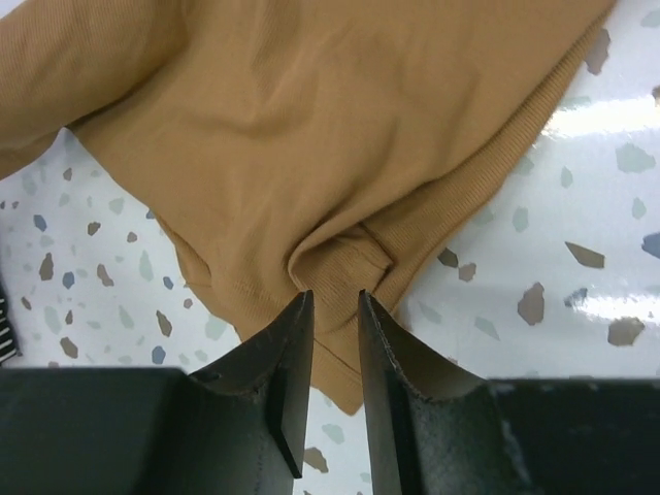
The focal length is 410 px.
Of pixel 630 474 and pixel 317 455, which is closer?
pixel 630 474

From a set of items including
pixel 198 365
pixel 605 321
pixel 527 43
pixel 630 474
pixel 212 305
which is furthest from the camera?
pixel 198 365

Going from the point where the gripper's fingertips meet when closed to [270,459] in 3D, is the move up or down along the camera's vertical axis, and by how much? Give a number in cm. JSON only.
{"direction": "down", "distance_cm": 1.7}

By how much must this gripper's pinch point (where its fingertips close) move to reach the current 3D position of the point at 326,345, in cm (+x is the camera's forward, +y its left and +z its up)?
(5.7, 0.5, -2.9)

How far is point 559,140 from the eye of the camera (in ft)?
0.587

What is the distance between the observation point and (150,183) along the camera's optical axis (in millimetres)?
248

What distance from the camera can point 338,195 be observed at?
178mm

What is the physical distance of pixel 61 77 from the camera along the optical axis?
0.214 m

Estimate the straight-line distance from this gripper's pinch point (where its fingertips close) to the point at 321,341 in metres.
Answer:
0.063

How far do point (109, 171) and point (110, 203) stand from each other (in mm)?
30

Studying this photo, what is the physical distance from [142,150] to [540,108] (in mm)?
220

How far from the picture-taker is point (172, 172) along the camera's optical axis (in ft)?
0.789

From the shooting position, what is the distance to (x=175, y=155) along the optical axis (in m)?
0.238

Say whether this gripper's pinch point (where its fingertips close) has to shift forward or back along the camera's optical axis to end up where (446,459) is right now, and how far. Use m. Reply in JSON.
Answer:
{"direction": "back", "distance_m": 0.101}

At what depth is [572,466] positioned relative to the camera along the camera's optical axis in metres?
0.029

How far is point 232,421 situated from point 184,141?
21.9 centimetres

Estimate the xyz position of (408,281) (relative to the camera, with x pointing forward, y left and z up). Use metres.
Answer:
(0.186, -0.032, -0.012)

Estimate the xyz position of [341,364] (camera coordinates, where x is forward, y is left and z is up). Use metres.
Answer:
(0.207, -0.002, -0.057)

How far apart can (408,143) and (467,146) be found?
0.027m

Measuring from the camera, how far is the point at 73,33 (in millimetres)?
203

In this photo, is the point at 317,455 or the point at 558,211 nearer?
the point at 558,211

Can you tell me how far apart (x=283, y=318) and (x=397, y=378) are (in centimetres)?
5.0

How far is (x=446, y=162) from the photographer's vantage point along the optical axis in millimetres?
176

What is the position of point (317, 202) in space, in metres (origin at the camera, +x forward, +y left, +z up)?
(0.181, 0.009, 0.023)

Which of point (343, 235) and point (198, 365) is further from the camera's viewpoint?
point (198, 365)

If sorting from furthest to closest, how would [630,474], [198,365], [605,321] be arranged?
[198,365] → [605,321] → [630,474]

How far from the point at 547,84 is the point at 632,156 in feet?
0.160
